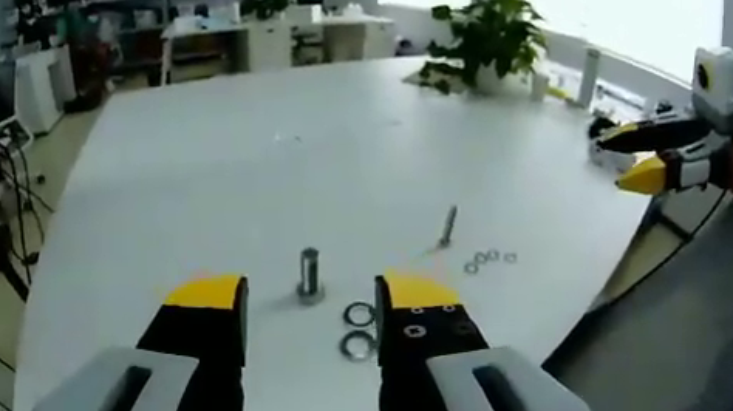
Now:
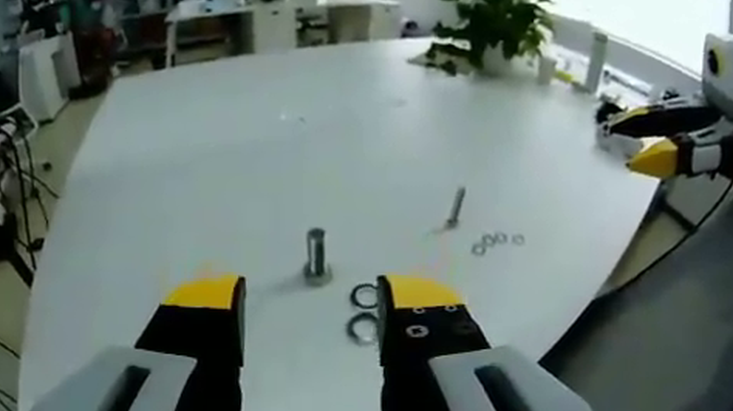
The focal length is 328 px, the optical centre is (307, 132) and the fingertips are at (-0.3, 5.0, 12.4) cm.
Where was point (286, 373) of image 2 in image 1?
[284, 386]
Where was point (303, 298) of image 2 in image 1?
[298, 316]
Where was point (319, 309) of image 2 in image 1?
[313, 327]
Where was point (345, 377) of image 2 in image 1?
[341, 391]
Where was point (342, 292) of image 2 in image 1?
[335, 311]
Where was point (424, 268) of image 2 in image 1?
[421, 270]
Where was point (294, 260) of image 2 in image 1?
[288, 279]
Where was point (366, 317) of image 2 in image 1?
[359, 335]
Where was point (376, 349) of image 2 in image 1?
[373, 356]
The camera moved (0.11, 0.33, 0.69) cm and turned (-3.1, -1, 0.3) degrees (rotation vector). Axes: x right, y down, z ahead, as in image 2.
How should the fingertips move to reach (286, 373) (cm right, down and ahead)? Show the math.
In image 1: (284, 386)
Lens distortion: too large to triangulate
Depth ≈ 23.2 cm
Right of the camera ≈ -1.8 cm
Down from the camera ≈ 21.2 cm
From the fingertips = (right, down, depth) − fingertips = (-1.8, 21.2, 23.2) − (-0.3, 5.0, 12.4) = (-1.5, 16.2, 10.8) cm
Between the fingers? no
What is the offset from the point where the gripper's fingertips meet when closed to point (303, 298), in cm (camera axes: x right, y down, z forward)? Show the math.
In image 1: (298, 316)
Lens distortion: too large to triangulate
Depth ≈ 30.8 cm
Right of the camera ≈ -0.3 cm
Down from the camera ≈ 17.2 cm
From the fingertips = (right, down, depth) − fingertips = (-0.3, 17.2, 30.8) − (-0.3, 5.0, 12.4) = (0.0, 12.2, 18.4) cm
Between the fingers? no
